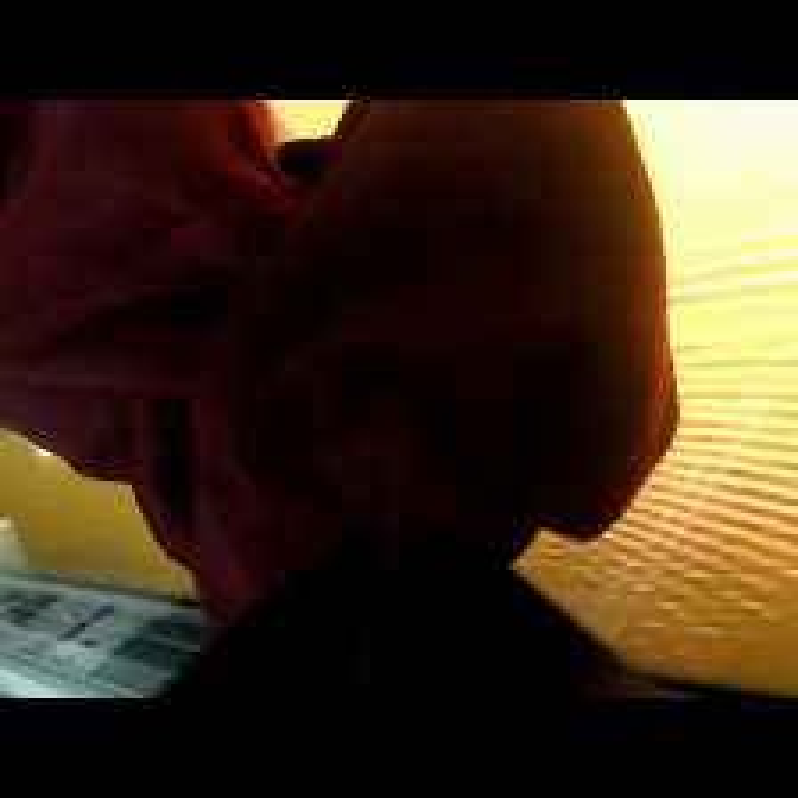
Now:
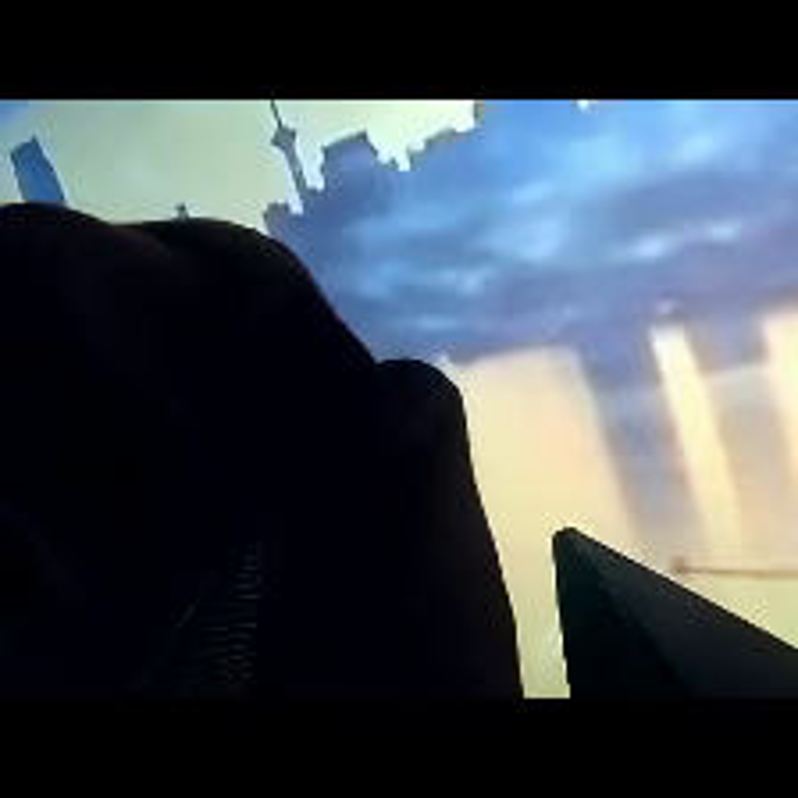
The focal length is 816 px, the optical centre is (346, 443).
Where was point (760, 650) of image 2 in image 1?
on the gripper
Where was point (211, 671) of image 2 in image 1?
on the gripper
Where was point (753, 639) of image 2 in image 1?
on the gripper
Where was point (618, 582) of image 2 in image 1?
on the gripper
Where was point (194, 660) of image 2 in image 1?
on the gripper
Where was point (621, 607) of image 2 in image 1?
on the gripper
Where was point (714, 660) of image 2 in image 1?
on the gripper
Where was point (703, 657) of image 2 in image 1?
on the gripper
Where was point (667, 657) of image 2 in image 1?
on the gripper
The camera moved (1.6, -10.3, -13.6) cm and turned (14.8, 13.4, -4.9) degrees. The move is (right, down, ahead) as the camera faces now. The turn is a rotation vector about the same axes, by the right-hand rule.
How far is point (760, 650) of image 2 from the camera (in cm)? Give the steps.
Same point in image 1: it moves with the camera, so can't triangulate
Estimated depth ≈ 11.5 cm
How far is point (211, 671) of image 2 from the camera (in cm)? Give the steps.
Same point in image 1: it moves with the camera, so can't triangulate
Estimated depth ≈ 13.9 cm
